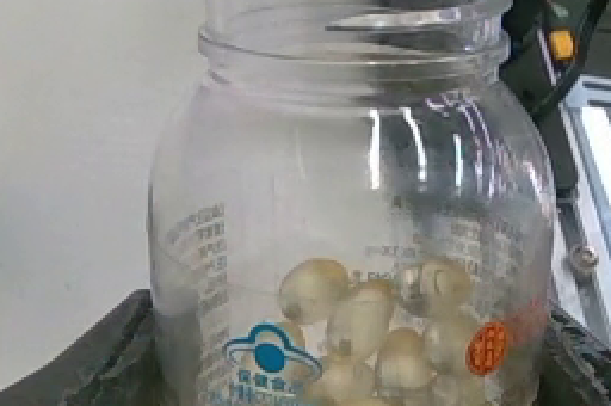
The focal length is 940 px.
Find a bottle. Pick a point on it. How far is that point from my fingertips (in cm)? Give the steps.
Where the fingertips would meet: pixel (352, 316), depth ≈ 14.9 cm
Bottle: pixel (354, 180), depth ≈ 9.6 cm
Ahead = object depth − fingertip depth = 9.6 − 14.9 = -5.3 cm
Right of the fingertips ≈ 0.0 cm
Down from the fingertips ≈ -2.0 cm
Total distance = √(ahead² + right² + down²) = √((-5.3)² + 0.0² + (-2.0)²) = 5.7 cm
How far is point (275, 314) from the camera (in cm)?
9.9
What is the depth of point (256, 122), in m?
0.098
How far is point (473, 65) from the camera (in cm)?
9.9
